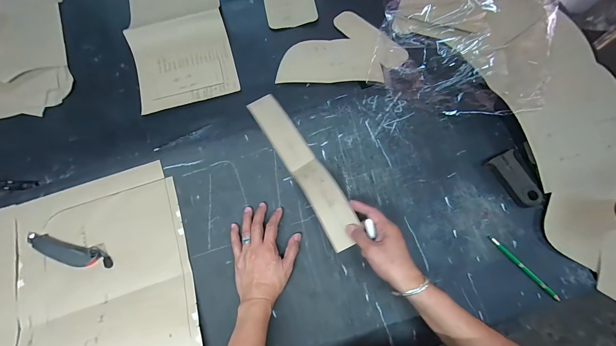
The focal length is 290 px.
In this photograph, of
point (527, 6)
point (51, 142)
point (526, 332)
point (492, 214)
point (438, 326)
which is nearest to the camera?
point (438, 326)

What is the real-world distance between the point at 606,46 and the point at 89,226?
2283 millimetres

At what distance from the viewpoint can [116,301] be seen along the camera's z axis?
1.726 feet

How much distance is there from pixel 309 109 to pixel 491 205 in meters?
0.41

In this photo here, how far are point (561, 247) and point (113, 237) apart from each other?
0.84 m

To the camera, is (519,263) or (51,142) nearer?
(519,263)

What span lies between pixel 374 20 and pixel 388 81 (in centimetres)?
20.0

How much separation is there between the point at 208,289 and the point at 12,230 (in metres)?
0.41

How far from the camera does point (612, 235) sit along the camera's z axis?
537 mm

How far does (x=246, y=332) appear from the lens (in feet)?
1.36

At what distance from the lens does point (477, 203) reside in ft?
1.85

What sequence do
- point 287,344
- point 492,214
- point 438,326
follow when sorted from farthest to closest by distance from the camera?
point 492,214
point 287,344
point 438,326

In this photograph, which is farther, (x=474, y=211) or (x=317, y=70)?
(x=317, y=70)

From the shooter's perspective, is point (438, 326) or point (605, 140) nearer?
point (438, 326)

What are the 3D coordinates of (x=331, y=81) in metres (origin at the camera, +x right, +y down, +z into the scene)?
(0.054, -0.215, 0.679)

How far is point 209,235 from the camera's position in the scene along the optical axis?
56.0 centimetres

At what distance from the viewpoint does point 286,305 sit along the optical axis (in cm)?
50.7

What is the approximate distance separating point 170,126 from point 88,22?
1.420 ft

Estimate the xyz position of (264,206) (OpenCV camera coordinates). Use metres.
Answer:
(-0.084, 0.064, 0.561)

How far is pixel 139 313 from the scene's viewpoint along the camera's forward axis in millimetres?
516

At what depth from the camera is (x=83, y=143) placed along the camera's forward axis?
65.6 centimetres

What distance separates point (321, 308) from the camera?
19.98 inches

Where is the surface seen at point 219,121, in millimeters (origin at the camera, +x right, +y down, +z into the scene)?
(-196, -115, 643)
